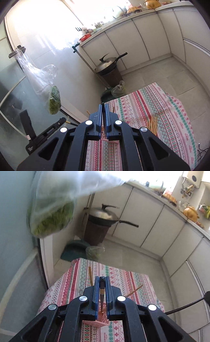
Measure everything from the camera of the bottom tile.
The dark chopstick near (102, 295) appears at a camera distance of 5 inches.
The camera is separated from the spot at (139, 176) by 44 inches.
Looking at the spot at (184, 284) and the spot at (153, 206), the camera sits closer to the spot at (184, 284).
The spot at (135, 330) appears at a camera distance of 2 inches.
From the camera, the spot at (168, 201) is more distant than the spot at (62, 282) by 22 inches.
